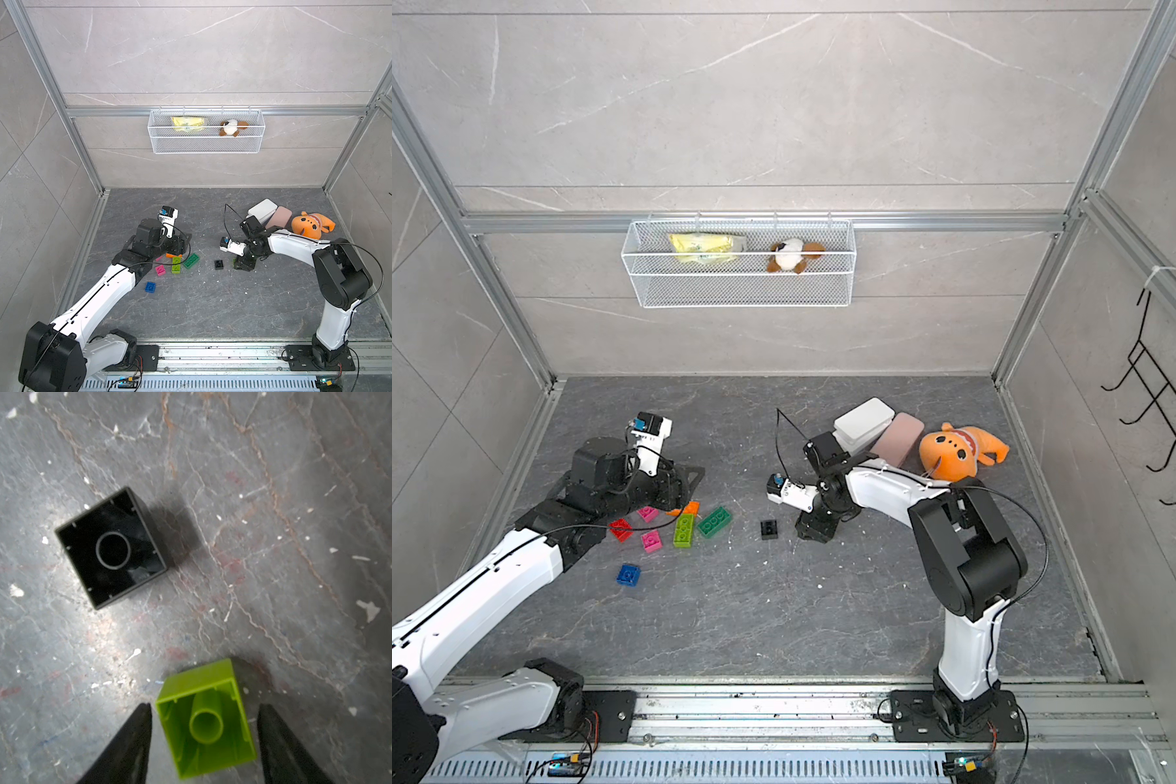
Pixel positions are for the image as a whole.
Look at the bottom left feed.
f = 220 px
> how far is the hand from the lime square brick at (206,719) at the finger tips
0.4 cm
